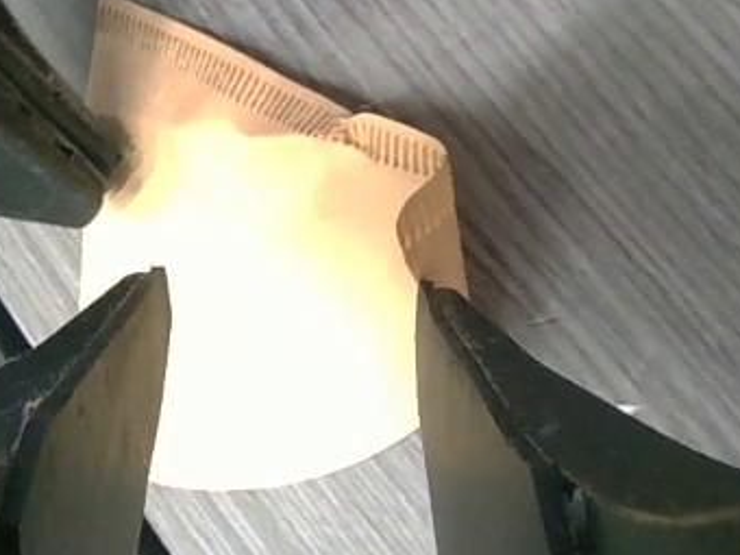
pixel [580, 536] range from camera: 6cm.
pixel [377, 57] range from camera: 17cm.
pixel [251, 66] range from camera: 18cm.
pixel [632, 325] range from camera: 16cm.
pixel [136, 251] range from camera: 21cm.
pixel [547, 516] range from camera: 7cm.
